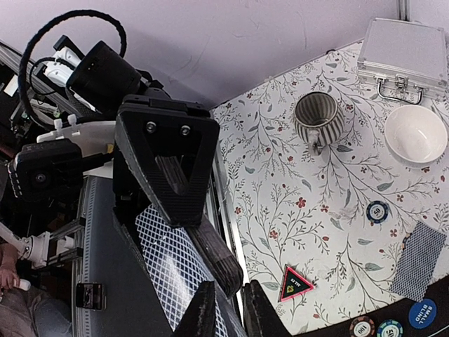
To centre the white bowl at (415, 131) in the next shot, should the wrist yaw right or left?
right
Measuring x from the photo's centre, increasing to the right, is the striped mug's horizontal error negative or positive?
positive
